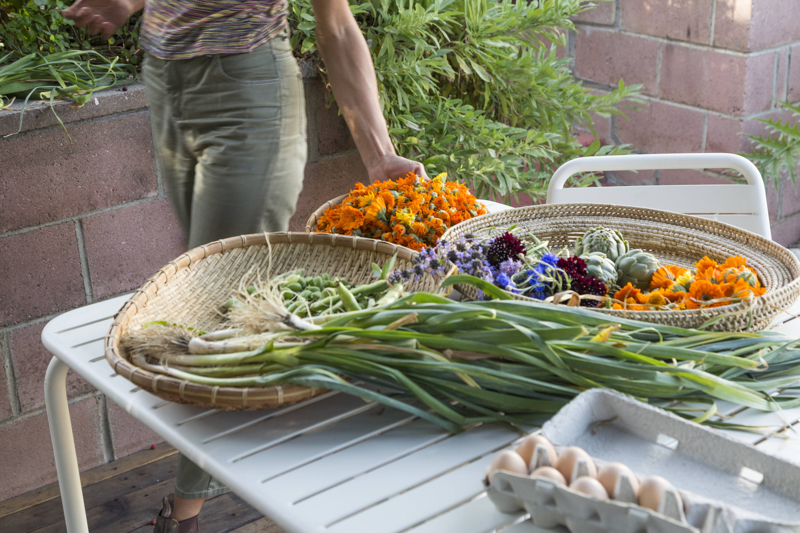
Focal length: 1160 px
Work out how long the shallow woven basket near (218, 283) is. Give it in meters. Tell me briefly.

About 0.51 m.

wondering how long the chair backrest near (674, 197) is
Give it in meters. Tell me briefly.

About 0.42 m, I think.

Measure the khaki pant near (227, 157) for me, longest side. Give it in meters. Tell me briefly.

Around 0.83 m, longest side.

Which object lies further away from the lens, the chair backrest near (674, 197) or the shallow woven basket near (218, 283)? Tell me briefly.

the chair backrest

